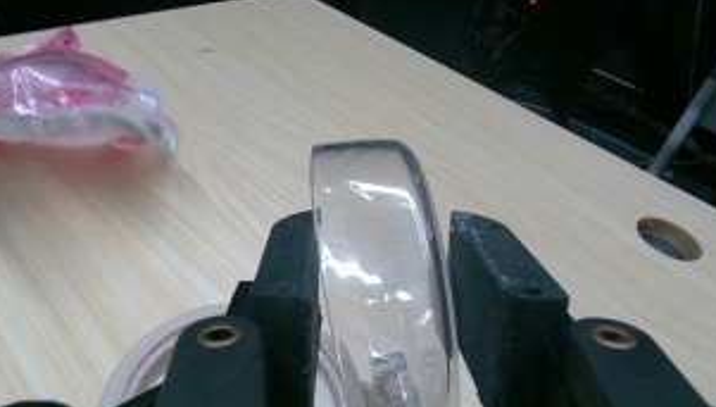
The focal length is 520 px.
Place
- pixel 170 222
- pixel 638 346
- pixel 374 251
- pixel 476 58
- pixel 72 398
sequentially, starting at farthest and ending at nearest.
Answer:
1. pixel 476 58
2. pixel 170 222
3. pixel 72 398
4. pixel 374 251
5. pixel 638 346

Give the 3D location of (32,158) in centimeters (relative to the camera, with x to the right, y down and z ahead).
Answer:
(-23.3, -3.2, 36.0)

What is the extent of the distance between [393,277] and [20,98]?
13.04 inches

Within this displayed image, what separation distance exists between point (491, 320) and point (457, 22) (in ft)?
5.438

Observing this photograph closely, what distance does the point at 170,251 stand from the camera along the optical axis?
0.315 meters

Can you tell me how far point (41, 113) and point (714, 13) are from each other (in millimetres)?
1887

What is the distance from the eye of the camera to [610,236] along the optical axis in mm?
402

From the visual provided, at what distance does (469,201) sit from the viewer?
15.96 inches

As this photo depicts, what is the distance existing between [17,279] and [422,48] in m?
1.563

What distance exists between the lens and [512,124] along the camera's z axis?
517 millimetres

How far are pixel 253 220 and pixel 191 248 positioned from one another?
47mm

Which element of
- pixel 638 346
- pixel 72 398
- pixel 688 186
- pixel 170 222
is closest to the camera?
pixel 638 346

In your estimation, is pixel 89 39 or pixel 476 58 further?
pixel 476 58

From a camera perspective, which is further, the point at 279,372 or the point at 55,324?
the point at 55,324

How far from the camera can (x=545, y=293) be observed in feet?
0.247

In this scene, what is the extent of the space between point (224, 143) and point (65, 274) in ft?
0.535

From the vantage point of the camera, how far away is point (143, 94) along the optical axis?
36.3 cm

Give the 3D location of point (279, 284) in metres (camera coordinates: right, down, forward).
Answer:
(-0.012, 0.012, 0.076)

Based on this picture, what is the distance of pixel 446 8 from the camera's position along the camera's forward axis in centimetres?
159.2

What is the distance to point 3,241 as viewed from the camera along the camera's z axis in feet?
0.983

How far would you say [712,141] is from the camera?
156.8 centimetres

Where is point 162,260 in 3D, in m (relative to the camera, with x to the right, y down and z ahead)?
(-0.118, 0.035, 0.308)
